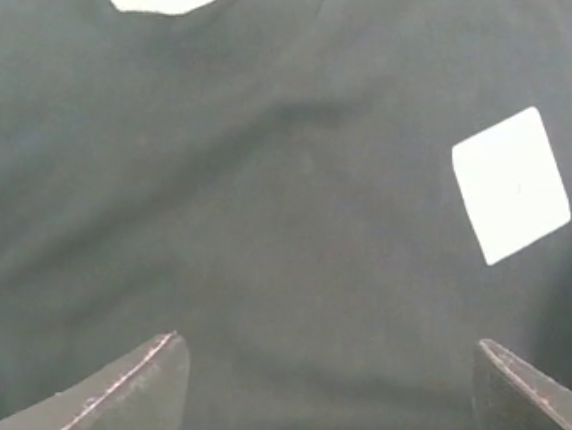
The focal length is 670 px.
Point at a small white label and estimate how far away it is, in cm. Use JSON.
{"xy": [507, 172], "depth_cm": 30.3}
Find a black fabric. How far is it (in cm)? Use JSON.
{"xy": [47, 177], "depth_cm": 23.6}
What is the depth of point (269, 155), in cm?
26.3
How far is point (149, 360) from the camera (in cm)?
12.2
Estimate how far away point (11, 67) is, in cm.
22.7
